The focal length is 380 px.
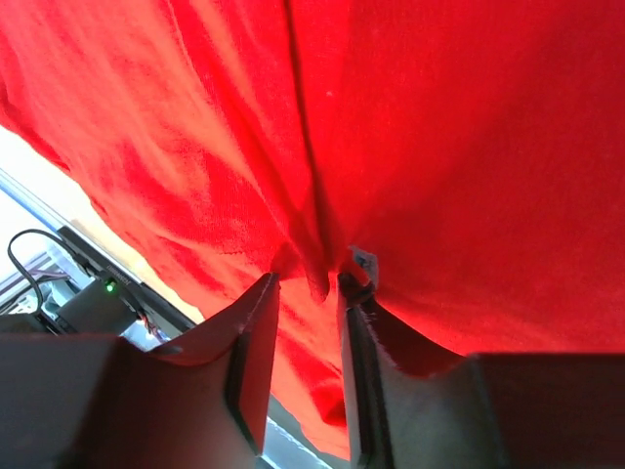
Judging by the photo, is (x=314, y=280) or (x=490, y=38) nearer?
(x=490, y=38)

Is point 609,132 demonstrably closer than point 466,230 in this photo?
Yes

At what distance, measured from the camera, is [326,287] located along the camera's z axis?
141 mm

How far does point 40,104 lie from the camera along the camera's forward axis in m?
0.196

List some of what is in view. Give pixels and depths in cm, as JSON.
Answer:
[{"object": "red cloth", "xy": [314, 256], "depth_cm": 13.1}]

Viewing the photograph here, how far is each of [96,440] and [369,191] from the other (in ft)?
0.286

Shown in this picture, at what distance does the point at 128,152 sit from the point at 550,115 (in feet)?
0.530

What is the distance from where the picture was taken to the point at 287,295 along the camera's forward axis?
0.570 ft

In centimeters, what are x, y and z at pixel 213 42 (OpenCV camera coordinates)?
(-2.6, -5.0, 10.0)

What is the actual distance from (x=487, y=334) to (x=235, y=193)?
9.5 centimetres

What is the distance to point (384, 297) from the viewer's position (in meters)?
0.135

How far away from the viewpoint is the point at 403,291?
12.7cm

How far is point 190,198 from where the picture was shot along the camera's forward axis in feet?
0.491

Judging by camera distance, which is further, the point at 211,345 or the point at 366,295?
the point at 366,295

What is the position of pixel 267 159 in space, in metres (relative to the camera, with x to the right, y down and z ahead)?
(-0.014, -0.023, 0.117)

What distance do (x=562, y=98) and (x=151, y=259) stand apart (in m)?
0.254

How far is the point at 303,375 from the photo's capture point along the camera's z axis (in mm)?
216

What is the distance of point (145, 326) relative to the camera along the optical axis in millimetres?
447
